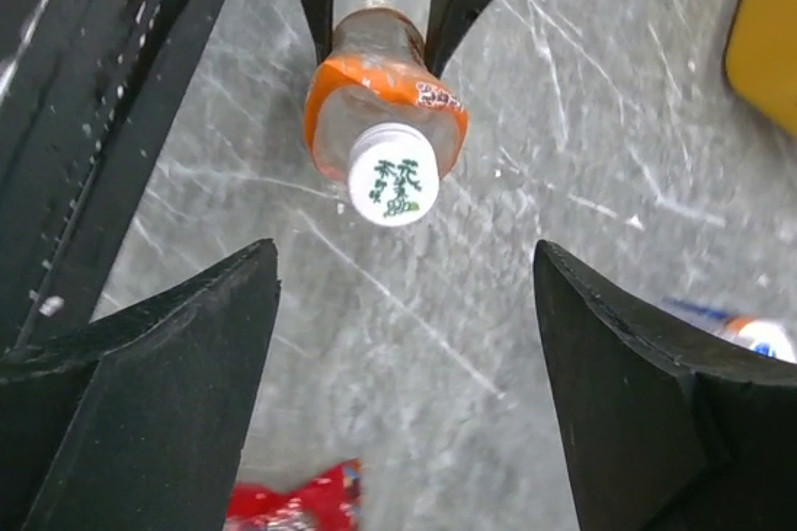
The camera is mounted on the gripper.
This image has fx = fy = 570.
If the gripper picked up the red snack bag at x=320, y=508, would it bring it closer to the camera or farther from the camera to place it at the white cap at x=391, y=159? Answer in JSON.
=> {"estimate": "closer"}
Which side of the red snack bag at x=320, y=508 are the jaws on in the picture, left or right? Answer in JSON.
=> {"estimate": "right"}
If the gripper picked up the red snack bag at x=320, y=508, would it bring it closer to the camera or farther from the camera to place it at the orange bottle? Answer in JSON.
=> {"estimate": "closer"}
